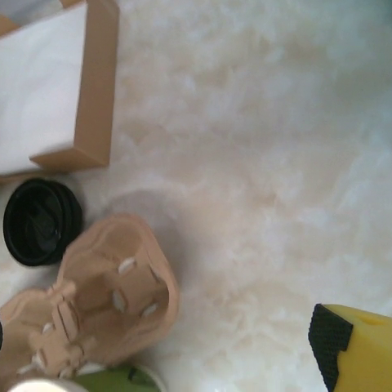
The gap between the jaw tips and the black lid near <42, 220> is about 27.1 centimetres.
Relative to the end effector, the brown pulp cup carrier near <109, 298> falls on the left.
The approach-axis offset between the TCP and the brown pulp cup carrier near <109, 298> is 16.1 centimetres.
